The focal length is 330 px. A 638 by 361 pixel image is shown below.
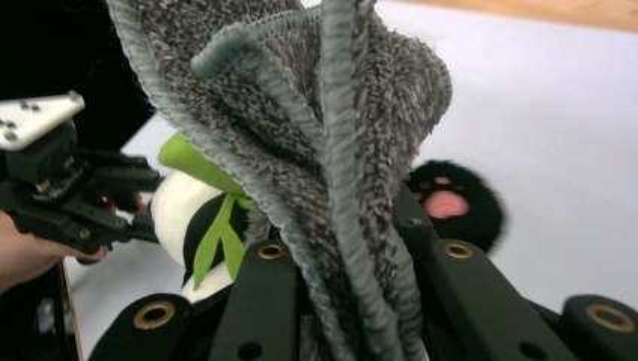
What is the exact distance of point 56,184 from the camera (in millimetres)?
242

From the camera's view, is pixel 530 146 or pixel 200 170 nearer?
pixel 200 170

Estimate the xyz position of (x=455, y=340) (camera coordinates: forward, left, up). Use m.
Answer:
(0.062, -0.026, -0.031)

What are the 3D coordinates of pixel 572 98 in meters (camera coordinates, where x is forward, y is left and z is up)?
(0.227, -0.178, 0.057)

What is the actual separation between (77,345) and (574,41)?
21.15 inches

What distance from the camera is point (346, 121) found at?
0.07m

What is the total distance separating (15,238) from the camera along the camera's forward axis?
0.24 metres

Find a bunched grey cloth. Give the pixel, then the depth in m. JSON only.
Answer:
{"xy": [316, 151], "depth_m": 0.075}

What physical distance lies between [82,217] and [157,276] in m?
0.12

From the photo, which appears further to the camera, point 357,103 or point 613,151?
point 613,151

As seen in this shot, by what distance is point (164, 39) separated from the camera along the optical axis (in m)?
0.08

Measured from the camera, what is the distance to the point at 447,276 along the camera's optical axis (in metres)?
0.07

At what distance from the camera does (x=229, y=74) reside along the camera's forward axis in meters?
0.07

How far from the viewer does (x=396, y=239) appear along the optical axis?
7.3cm

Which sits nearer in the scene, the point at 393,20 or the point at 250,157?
the point at 250,157

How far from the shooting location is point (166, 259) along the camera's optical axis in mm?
342

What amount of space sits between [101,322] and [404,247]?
0.39m
